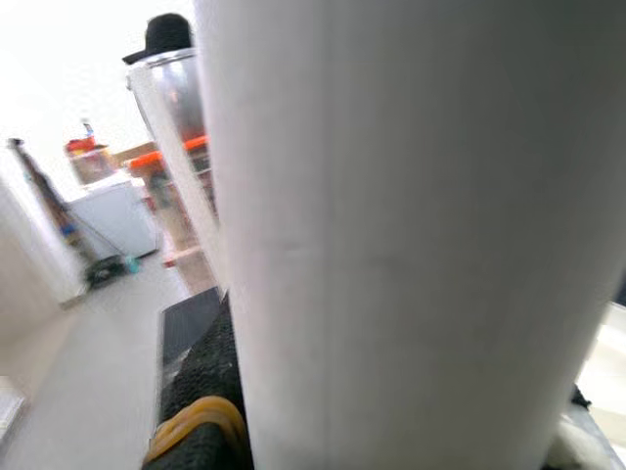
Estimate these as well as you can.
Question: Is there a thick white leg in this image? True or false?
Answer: true

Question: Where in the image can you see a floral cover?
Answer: not in this picture

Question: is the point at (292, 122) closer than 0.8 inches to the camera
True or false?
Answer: false

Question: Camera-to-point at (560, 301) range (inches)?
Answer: about 1.9 inches

